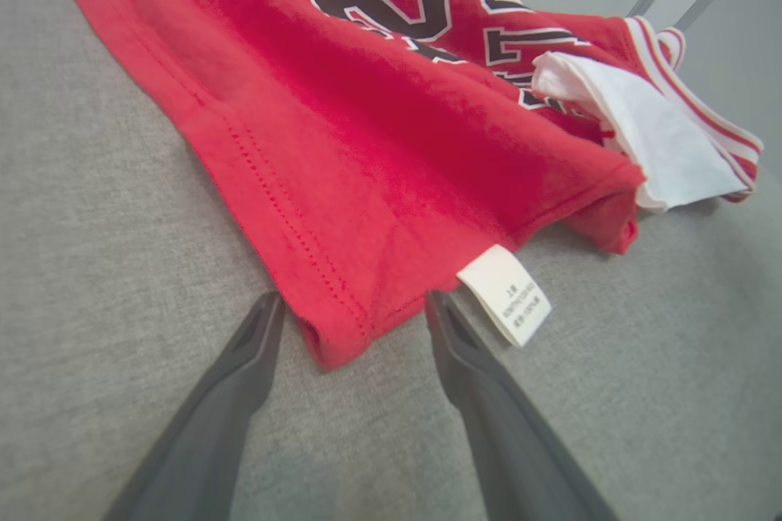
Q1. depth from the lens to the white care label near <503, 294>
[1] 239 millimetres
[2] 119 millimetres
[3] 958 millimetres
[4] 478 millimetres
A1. 2

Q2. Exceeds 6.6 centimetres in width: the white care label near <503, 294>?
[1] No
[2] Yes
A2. 1

